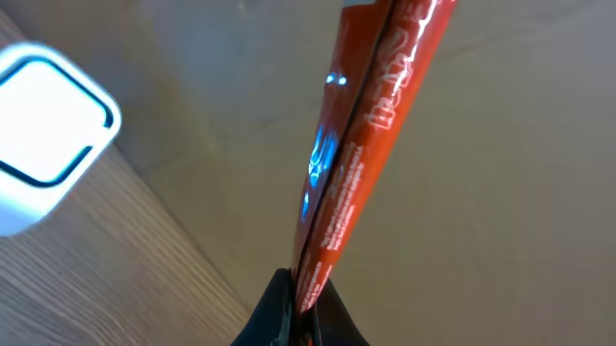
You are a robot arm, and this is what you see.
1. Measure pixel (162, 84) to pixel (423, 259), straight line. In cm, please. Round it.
34
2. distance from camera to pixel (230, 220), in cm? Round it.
40
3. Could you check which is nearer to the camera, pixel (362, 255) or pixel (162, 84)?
pixel (162, 84)
